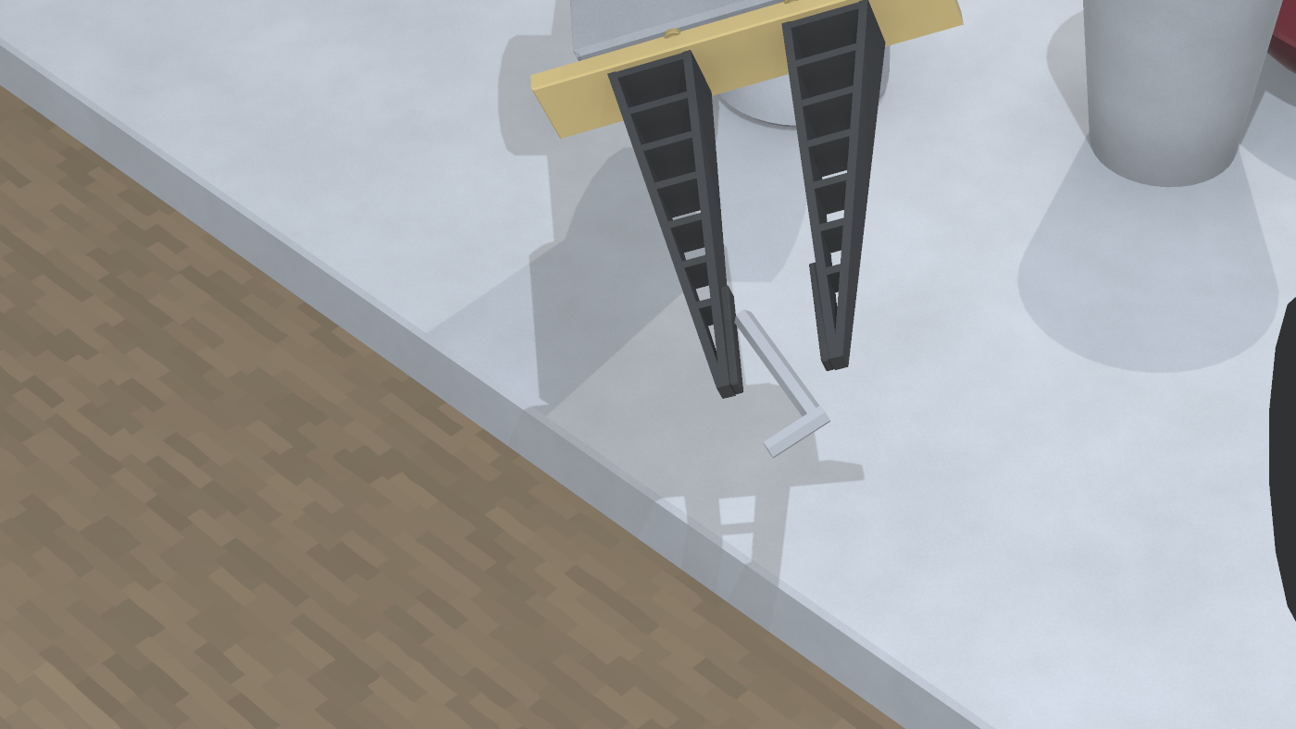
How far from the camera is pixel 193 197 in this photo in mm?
1074

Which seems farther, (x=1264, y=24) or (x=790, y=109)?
(x=790, y=109)

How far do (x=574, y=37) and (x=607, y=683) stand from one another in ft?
3.526

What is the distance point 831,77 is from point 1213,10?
318 mm

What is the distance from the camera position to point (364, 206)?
3.433 feet

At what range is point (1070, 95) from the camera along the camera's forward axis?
1.084 m

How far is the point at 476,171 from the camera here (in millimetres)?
1060

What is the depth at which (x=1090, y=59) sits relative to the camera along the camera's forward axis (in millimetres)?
1023

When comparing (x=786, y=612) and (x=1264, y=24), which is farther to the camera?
(x=1264, y=24)

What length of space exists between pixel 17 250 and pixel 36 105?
0.988 metres

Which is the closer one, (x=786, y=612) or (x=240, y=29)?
(x=786, y=612)

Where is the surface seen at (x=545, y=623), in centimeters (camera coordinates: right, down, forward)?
(-7.0, 17.6, 179.3)

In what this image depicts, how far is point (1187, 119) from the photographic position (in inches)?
39.77

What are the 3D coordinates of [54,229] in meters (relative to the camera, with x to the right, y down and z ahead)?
(-0.478, -0.108, 2.120)

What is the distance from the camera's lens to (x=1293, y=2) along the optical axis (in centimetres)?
111.5

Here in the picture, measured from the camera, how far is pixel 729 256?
3.335ft

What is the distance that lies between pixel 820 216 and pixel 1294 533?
0.473ft

